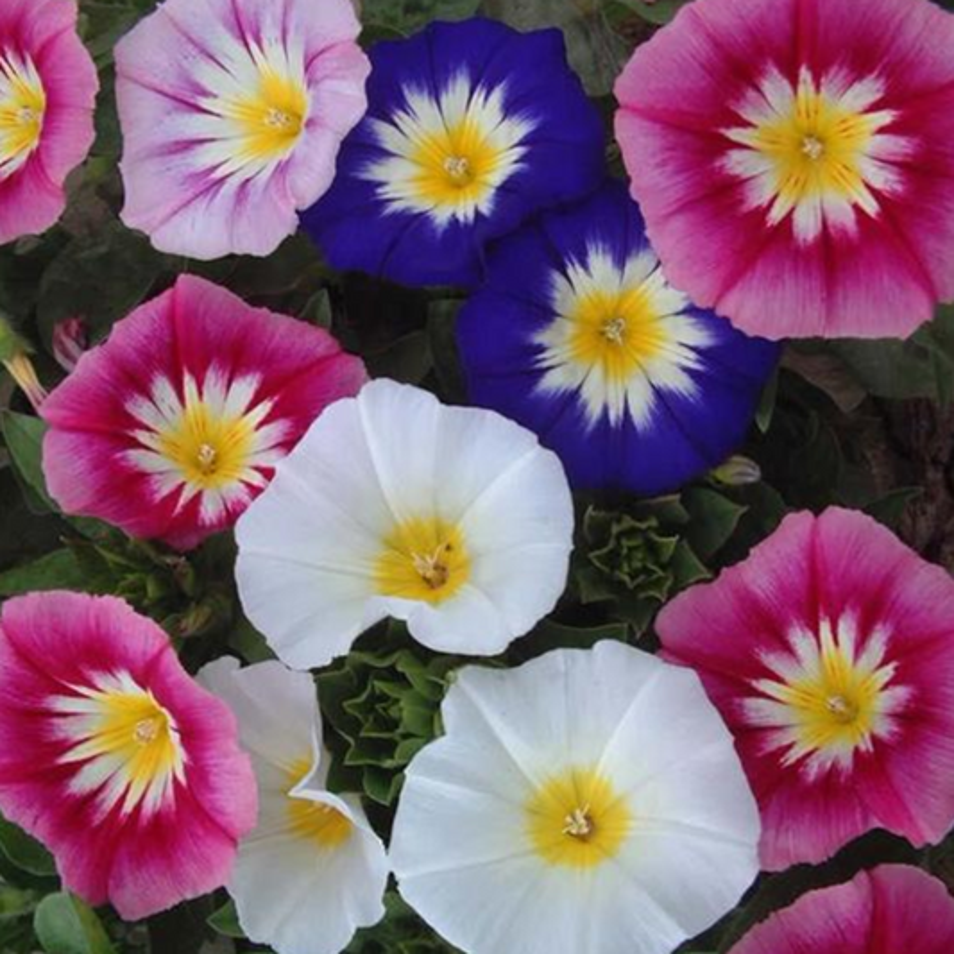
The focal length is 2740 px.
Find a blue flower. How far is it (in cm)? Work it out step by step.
Pixel: (609, 351)
Edges: (491, 247), (727, 455)
Apparent span = √((727 − 491)² + (455 − 247)²) = 315 px
Actual span ≈ 3.6 cm
Distance = focal length × actual span / apparent span = 2740 × 3.6 / 315 = 31.3 cm
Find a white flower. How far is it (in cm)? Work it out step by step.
Pixel: (405, 528)
Edges: (240, 561), (570, 500)
Apparent span = √((570 − 240)² + (561 − 500)²) = 336 px
Actual span ≈ 3.7 cm
Distance = focal length × actual span / apparent span = 2740 × 3.7 / 336 = 30.2 cm
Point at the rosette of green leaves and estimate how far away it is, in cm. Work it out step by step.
Pixel: (650, 552)
Edges: (579, 593), (736, 503)
Apparent span = √((736 − 579)² + (593 − 503)²) = 181 px
Actual span ≈ 2.1 cm
Distance = focal length × actual span / apparent span = 2740 × 2.1 / 181 = 31.8 cm
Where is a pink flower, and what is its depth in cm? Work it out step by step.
Pixel: (187, 412)
Edges: (51, 491), (326, 333)
Apparent span = √((326 − 51)² + (491 − 333)²) = 317 px
Actual span ≈ 3.7 cm
Distance = focal length × actual span / apparent span = 2740 × 3.7 / 317 = 32.0 cm
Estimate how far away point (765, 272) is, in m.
0.30
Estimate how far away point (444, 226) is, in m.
0.32
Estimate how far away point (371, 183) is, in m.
0.32
